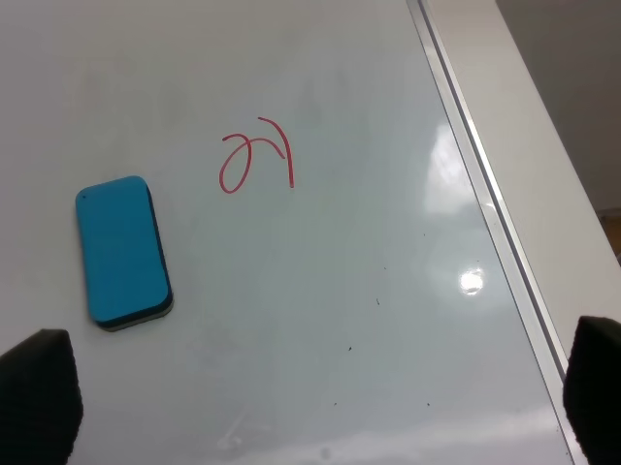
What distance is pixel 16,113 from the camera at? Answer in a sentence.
The depth is 499 millimetres.

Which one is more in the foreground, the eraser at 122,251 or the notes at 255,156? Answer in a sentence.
It's the eraser.

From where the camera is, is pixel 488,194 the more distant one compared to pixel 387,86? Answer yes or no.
no

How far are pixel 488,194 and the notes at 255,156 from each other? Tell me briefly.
Around 178 millimetres, point to point.

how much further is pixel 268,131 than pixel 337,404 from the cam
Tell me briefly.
129 millimetres more distance.

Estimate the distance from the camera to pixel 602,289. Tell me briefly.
Approximately 378 millimetres.

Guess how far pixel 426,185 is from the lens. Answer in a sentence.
It's about 432 millimetres away.

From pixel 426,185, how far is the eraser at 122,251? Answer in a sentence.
They're about 221 millimetres apart.

